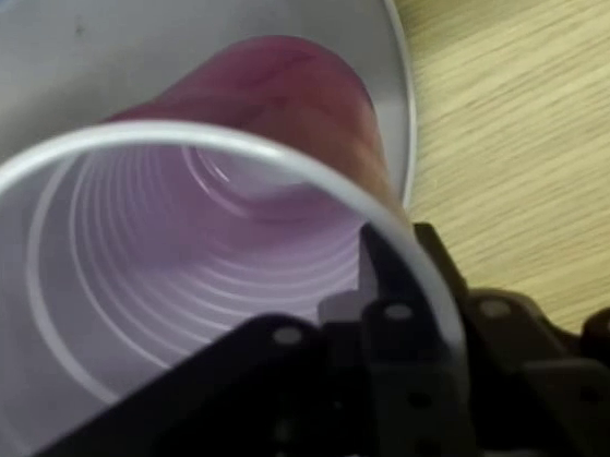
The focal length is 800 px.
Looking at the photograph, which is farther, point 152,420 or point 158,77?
point 158,77

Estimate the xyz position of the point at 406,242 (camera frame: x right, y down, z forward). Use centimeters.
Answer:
(1.6, 0.2, 12.7)

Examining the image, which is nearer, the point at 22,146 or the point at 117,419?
the point at 117,419

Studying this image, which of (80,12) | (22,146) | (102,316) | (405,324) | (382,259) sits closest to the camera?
(405,324)

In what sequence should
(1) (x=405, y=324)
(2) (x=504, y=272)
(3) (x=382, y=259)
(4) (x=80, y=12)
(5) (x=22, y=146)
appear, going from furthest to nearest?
(2) (x=504, y=272) > (5) (x=22, y=146) > (4) (x=80, y=12) > (3) (x=382, y=259) > (1) (x=405, y=324)

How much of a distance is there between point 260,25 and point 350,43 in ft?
0.103

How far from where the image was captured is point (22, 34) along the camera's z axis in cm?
27.0

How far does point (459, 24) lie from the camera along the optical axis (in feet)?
0.891

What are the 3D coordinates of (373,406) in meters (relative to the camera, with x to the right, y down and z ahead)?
(0.008, 0.021, 0.098)

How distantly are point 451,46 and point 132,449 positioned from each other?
21.2 centimetres

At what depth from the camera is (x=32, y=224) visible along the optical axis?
164mm

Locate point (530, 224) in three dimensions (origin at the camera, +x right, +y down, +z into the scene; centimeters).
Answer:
(8.4, -0.2, 30.3)

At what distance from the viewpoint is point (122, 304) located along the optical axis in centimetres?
19.3

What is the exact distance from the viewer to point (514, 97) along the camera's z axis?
0.282 m

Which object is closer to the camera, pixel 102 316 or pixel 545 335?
pixel 545 335

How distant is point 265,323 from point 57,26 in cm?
18.7

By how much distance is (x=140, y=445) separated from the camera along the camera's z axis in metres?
0.097

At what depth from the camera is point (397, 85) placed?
0.270 metres

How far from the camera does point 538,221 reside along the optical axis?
0.993ft

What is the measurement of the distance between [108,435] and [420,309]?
0.174 ft

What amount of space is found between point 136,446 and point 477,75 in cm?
21.5

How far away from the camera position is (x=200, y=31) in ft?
0.884
